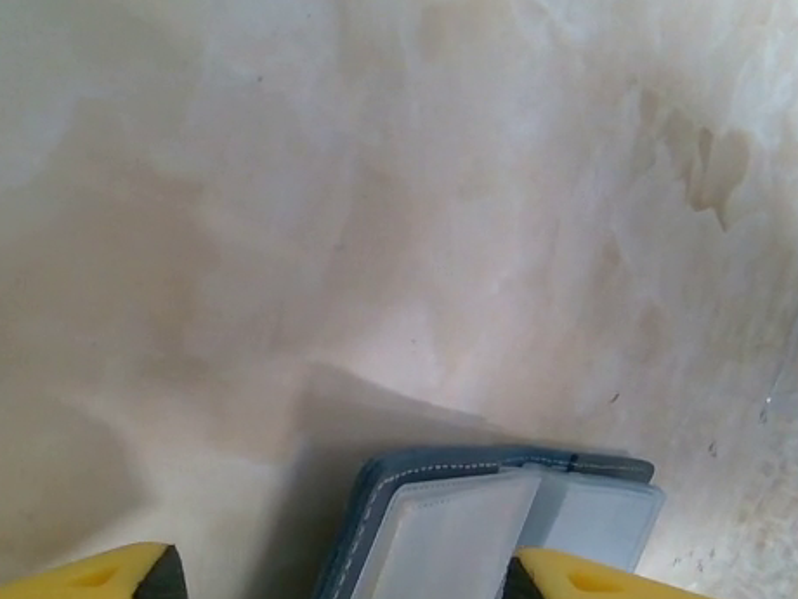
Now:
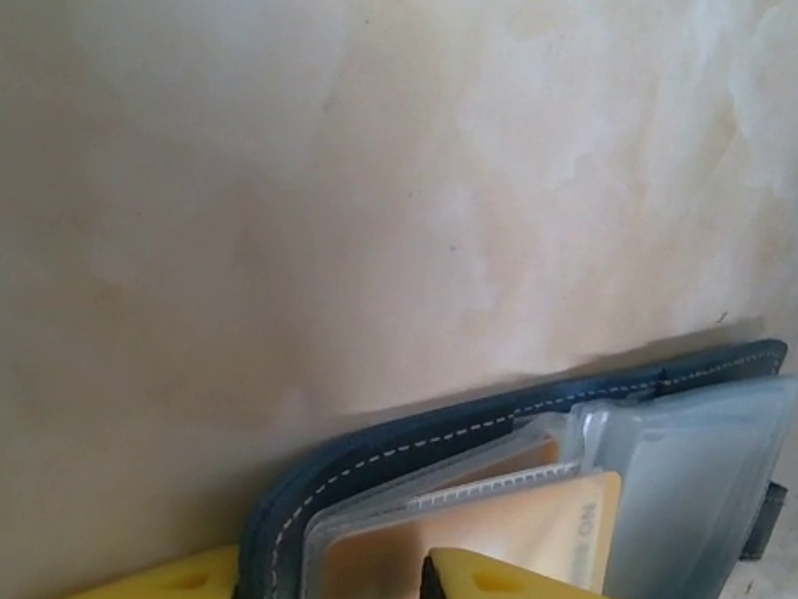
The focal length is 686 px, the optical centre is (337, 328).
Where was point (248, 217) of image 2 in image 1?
[283, 319]
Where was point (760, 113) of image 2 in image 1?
[638, 246]
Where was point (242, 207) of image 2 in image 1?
[279, 313]
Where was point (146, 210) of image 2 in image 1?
[223, 314]
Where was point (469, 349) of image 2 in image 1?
[421, 414]
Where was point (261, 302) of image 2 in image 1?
[284, 376]
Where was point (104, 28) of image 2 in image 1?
[214, 206]
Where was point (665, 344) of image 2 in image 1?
[569, 417]
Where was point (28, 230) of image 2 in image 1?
[154, 325]
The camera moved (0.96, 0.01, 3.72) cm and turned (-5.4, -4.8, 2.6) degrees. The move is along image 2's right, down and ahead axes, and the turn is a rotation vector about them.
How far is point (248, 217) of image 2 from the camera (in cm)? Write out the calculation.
In image 1: (283, 319)
Lens distortion: small
Corrected for the turn = (283, 319) rotated by (5.4, 4.8, -2.6) degrees = (339, 255)
Parallax in x = 339 - 248 = 91 px
Pixels from centre = 339 - 337 = 2 px
Depth = (focal length * move right - pixels from centre * move ahead) / parallax = (686 * 0.96 - 2 * 3.72) / 91 = (658.56 - 7.44) / 91 = 651.12 / 91 = 7.2 cm
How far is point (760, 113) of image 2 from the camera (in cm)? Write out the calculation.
In image 1: (638, 246)
Lens distortion: small
Corrected for the turn = (638, 246) rotated by (5.4, 4.8, -2.6) degrees = (709, 159)
Parallax in x = 709 - 760 = -51 px
Pixels from centre = 709 - 337 = 372 px
Depth = (focal length * move right - pixels from centre * move ahead) / parallax = (686 * 0.96 - 372 * 3.72) / (-51) = (658.56 - 1383.84) / (-51) = -725.28 / (-51) = 14.2 cm
